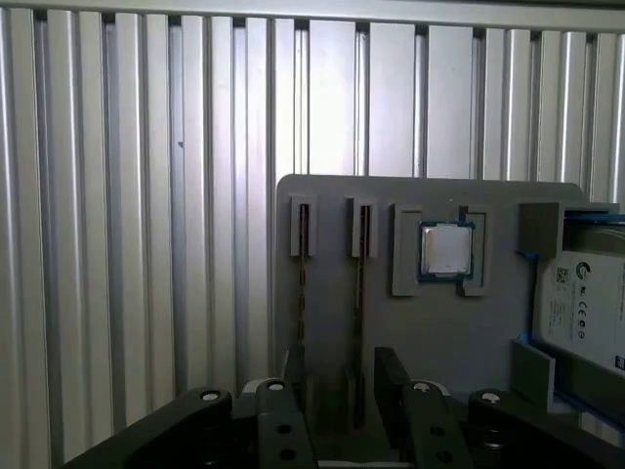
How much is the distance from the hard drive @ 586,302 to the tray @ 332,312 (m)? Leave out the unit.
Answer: 0.143
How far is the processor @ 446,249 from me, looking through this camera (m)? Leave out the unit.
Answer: 0.239
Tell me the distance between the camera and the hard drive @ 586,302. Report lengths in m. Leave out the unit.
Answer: 0.210
